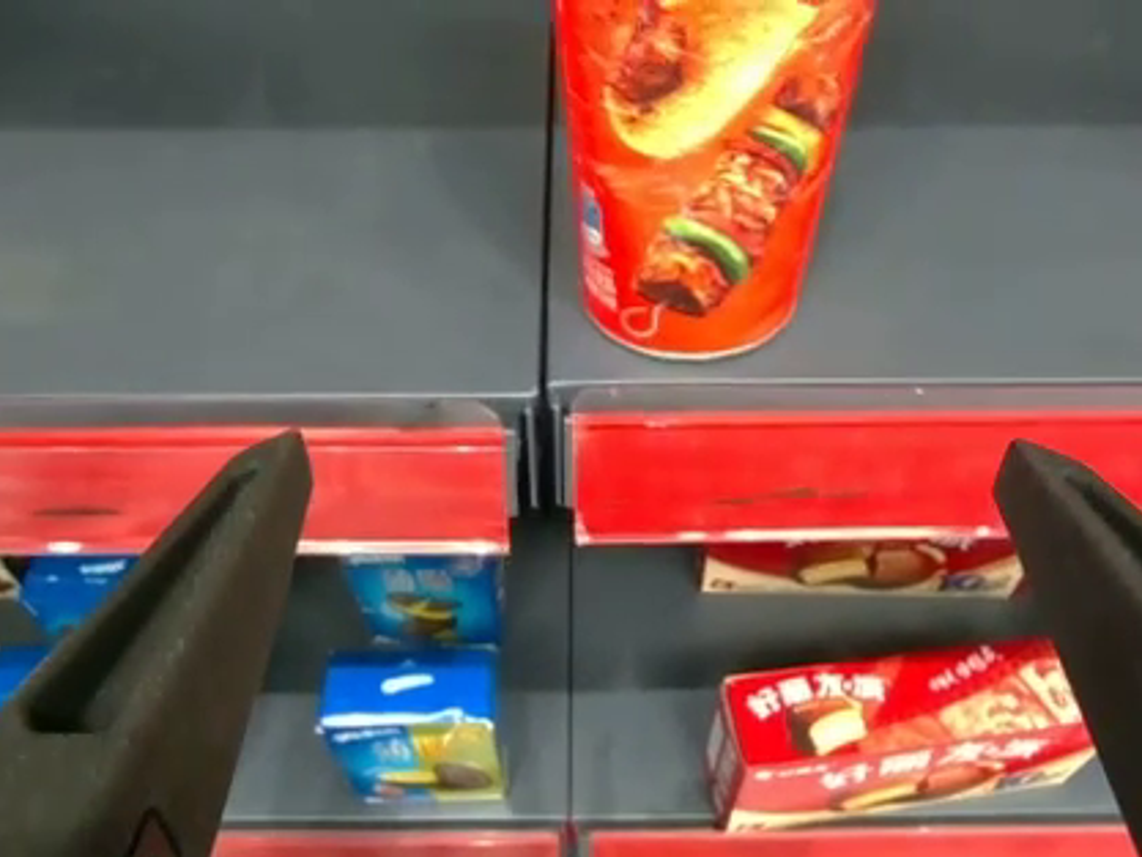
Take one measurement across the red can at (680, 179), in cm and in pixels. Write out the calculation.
Actual size ~ 6.5 cm
Opposite edges: (573, 179), (828, 179)
Apparent size = 828 - 573 = 255 px
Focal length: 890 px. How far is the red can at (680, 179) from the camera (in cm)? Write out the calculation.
Depth = focal length * actual size / apparent size = 890 * 6.5 / 255 = 22.7 cm
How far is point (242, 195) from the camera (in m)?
0.33
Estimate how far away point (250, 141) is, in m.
0.35
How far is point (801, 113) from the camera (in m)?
0.21
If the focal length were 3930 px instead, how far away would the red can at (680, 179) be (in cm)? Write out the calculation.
Depth = focal length * actual size / apparent size = 3930 * 6.5 / 255 = 100.2 cm
